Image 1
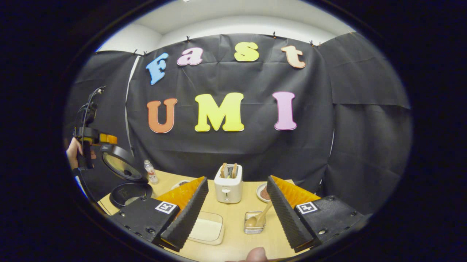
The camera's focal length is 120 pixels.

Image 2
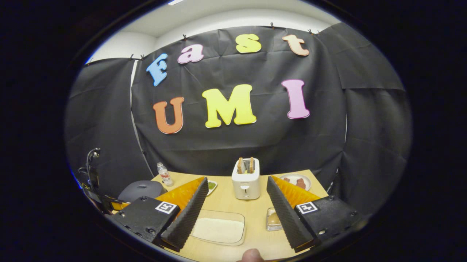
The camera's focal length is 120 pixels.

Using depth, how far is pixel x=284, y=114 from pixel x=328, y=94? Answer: ~453 mm
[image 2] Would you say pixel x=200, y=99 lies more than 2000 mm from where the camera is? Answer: No
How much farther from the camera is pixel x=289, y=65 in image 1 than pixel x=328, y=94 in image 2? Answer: 109 mm
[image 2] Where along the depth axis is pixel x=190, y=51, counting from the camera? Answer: ~728 mm
